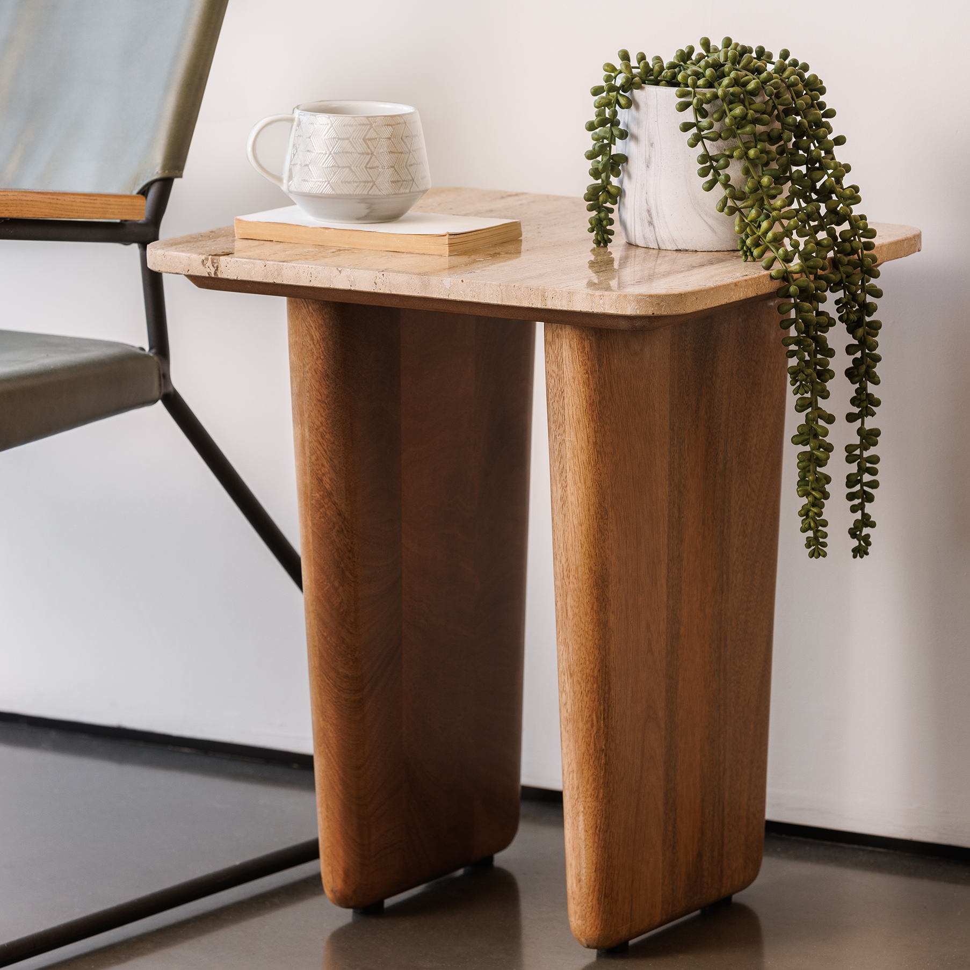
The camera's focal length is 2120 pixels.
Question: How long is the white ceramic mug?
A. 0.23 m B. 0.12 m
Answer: B

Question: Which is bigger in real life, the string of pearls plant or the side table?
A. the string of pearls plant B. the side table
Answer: B

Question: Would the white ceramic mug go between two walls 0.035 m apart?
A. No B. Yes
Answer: A

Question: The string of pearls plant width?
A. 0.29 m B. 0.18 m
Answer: B

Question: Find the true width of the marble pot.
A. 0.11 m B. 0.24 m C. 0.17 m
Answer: A

